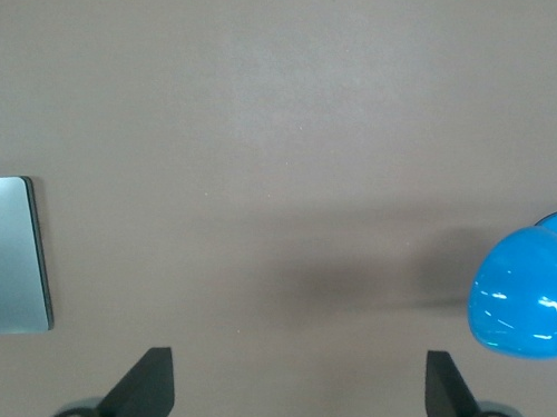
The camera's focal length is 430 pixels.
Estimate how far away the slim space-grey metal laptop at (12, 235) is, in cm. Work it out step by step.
True span ≈ 21.3 cm
Endpoints: (12, 177), (12, 333)
Apparent span = 333 − 177 = 156 px
Depth = focal length × true span ÷ apparent span = 430 × 21.3 ÷ 156 = 58.7 cm
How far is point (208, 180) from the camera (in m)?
0.553
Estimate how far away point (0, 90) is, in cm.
53.8
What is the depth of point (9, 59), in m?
0.532
